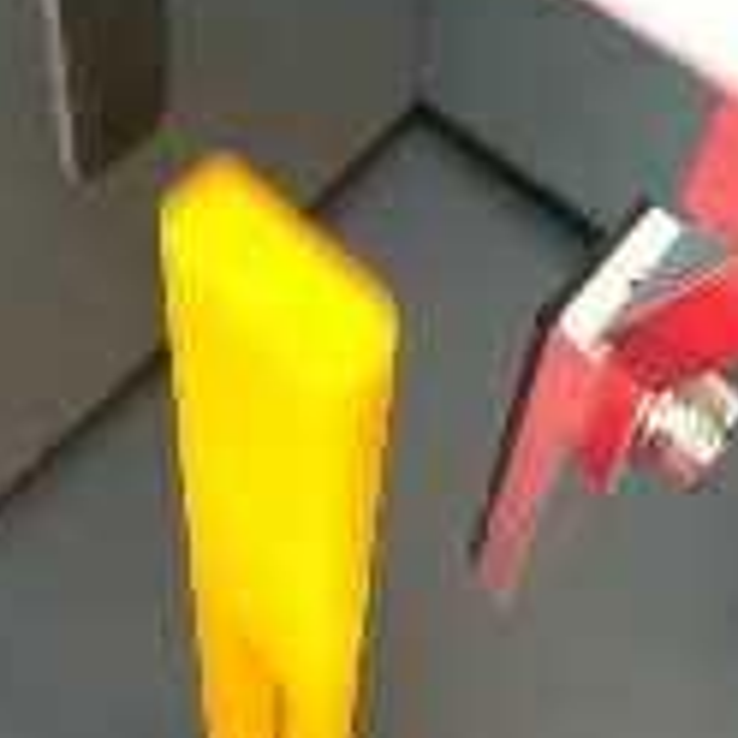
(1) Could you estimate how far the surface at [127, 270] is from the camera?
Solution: 31.0 centimetres
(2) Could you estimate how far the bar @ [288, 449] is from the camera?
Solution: 13.9 centimetres
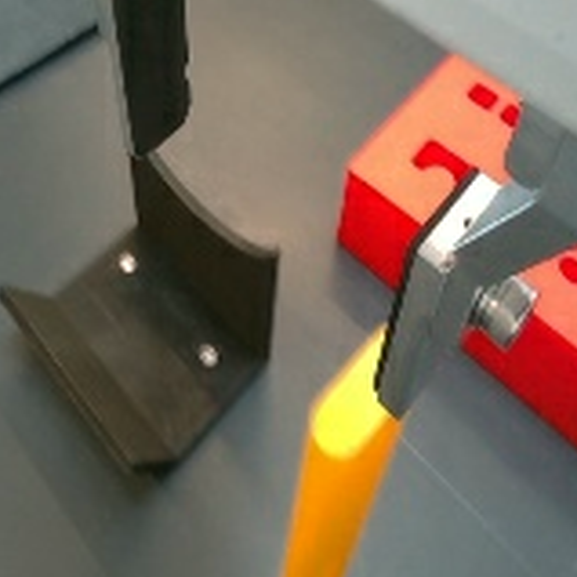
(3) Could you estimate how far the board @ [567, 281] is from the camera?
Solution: 33.1 centimetres
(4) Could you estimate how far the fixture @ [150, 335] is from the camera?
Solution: 33.7 centimetres
